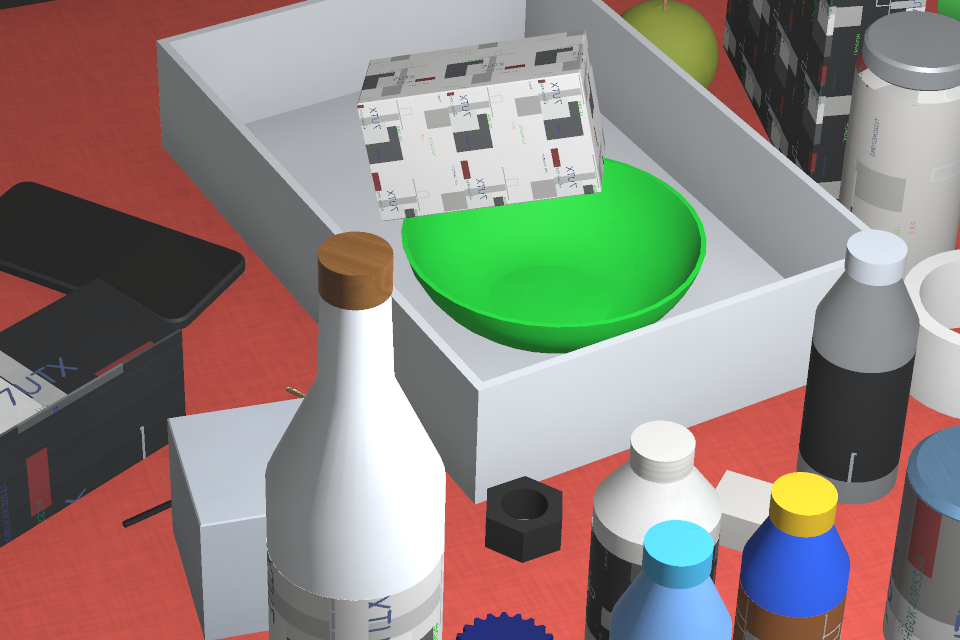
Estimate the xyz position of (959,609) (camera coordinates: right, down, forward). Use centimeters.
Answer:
(22.6, 13.6, 131.9)

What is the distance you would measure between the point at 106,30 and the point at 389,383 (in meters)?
0.74

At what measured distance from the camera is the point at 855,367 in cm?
140.6

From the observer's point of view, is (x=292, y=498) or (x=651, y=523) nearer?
(x=292, y=498)

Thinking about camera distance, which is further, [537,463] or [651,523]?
[537,463]

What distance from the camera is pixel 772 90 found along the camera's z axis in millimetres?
1715

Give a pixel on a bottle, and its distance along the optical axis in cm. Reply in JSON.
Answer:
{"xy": [355, 476], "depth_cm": 114.3}

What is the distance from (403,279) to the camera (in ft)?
5.25

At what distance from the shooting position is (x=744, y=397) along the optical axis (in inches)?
59.72

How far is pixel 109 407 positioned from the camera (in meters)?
1.43

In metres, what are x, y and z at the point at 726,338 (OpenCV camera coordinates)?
(0.130, 0.010, 1.482)

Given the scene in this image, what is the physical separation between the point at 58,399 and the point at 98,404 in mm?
29

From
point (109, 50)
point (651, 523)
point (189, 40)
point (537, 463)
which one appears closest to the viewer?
point (651, 523)

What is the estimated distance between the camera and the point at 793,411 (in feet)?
4.99

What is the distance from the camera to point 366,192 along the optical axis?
5.481 feet

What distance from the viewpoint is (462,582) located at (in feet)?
4.60

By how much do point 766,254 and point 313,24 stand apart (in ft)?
1.04

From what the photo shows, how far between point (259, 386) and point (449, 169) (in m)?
0.16

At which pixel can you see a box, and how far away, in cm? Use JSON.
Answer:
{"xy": [482, 126], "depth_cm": 152.5}
